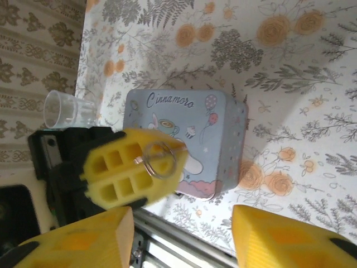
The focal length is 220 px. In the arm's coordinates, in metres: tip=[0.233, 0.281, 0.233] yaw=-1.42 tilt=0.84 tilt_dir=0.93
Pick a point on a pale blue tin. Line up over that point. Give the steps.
Pale blue tin: pixel (195, 128)
Going straight down, the gripper lands at: (291, 177)
Error right in the image ≈ -0.087 m
Error up in the image ≈ 0.062 m
Image right, in the arm's axes = (cos(yaw), sin(yaw)) = (cos(-1.42), sin(-1.42)) = (0.150, -0.989)
Image up, in the arm's axes = (-sin(yaw), cos(yaw)) = (0.989, 0.150)
Move = error right × image right + error up × image up = -0.087 × (0.150, -0.989) + 0.062 × (0.989, 0.150) = (0.048, 0.095) m
Goal = tip + move = (0.233, 0.281) + (0.048, 0.095) = (0.281, 0.376) m
Length of the move = √(0.048² + 0.095²) = 0.106 m
Already lined up (within 0.02 m)? 0.106 ≥ 0.02, so no
